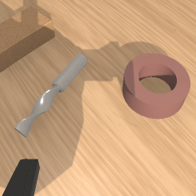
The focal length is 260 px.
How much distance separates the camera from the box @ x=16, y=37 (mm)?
231 millimetres
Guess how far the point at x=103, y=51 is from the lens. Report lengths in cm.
25.0 centimetres
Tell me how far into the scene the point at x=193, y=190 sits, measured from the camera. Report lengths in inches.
6.8 inches
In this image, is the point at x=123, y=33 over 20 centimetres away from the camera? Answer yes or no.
yes
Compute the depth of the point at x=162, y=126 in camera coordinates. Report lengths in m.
0.204 metres
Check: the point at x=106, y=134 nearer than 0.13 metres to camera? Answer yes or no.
no
